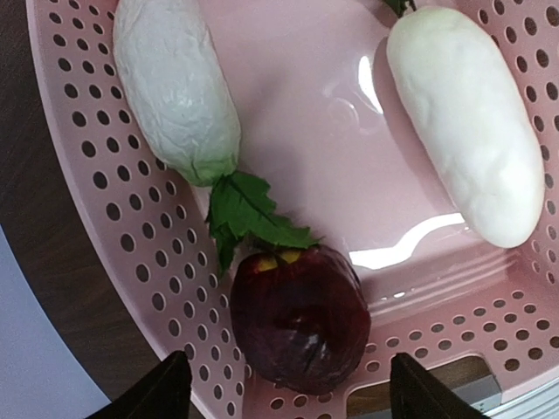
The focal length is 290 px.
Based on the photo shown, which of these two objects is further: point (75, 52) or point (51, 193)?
point (51, 193)

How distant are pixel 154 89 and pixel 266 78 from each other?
6.4 cm

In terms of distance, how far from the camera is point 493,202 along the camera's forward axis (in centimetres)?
10.7

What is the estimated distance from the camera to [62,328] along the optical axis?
25.3cm

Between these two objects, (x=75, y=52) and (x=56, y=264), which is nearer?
(x=75, y=52)

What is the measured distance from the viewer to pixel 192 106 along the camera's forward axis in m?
0.118

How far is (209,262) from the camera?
17.0 centimetres

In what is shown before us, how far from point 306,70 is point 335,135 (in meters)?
0.040

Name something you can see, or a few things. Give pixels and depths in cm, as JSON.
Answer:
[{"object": "basket", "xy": [106, 201], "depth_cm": 10.9}, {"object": "dark fruit", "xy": [301, 319], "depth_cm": 12.2}]

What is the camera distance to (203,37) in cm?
11.8

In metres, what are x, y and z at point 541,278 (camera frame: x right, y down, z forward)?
(0.155, 0.036, 0.131)

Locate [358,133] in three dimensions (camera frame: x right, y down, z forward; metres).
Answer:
(0.039, -0.046, 0.152)

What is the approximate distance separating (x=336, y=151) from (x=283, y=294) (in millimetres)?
82

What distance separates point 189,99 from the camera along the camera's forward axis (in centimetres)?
11.6

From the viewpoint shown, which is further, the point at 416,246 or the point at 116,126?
the point at 416,246

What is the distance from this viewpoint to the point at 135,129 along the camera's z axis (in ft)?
0.450

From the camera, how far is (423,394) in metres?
0.066

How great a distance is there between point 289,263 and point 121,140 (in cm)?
10.2
